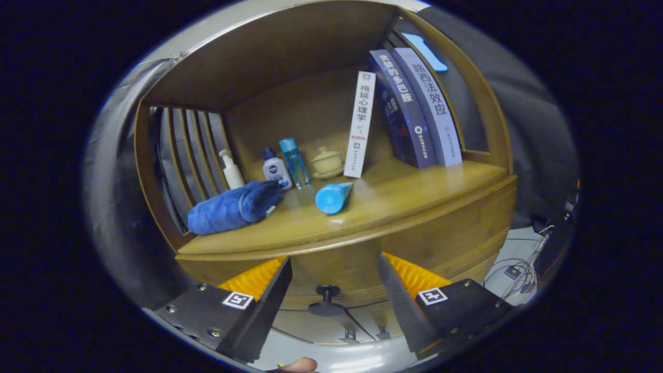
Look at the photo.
Question: How much extra distance from the camera does the blue cap at pixel (274,168) have compared with the desk at pixel (414,194)?
Answer: ~24 cm

Question: Work out how far the saucer at pixel (329,175) is from the camera's viewpoint.
Answer: ~39 cm

Question: camera to pixel (413,137) distance pls
Answer: ~24 cm

Question: What is the depth value of pixel (227,129)?
Answer: ~44 cm

